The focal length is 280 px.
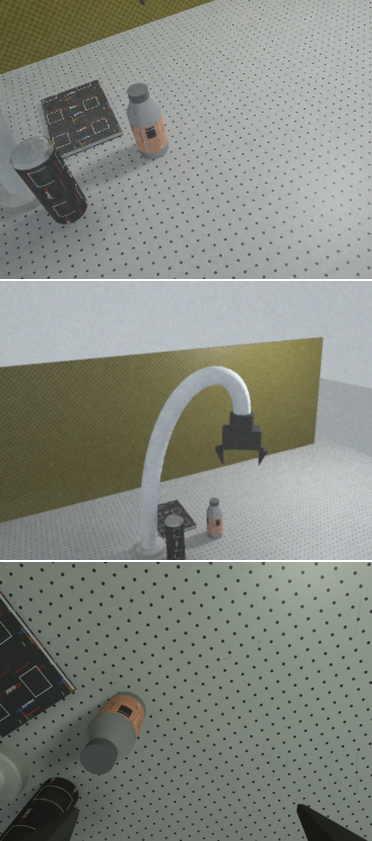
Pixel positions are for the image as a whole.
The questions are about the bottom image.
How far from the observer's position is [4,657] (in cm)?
33.1

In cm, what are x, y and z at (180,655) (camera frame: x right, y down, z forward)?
(-0.7, -5.5, 34.0)

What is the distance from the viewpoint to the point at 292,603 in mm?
320

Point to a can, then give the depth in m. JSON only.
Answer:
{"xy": [42, 808], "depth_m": 0.333}

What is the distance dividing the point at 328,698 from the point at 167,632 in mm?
217

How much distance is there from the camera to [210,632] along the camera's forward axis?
1.086ft

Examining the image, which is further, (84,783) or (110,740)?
(84,783)

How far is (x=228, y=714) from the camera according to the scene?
364 millimetres

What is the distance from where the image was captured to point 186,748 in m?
0.380

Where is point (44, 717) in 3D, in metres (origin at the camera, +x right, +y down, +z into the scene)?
(-0.184, 0.021, 0.367)

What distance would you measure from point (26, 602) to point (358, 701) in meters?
0.417

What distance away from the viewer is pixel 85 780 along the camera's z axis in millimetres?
398

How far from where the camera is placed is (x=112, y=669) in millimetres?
346

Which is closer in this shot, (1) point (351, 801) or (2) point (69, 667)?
(2) point (69, 667)

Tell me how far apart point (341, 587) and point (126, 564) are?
0.788ft

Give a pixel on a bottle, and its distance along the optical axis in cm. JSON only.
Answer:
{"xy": [113, 732], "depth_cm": 26.3}

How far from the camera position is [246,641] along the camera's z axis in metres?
0.334

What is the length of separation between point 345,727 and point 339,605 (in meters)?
0.155

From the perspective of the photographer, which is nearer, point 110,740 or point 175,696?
point 110,740
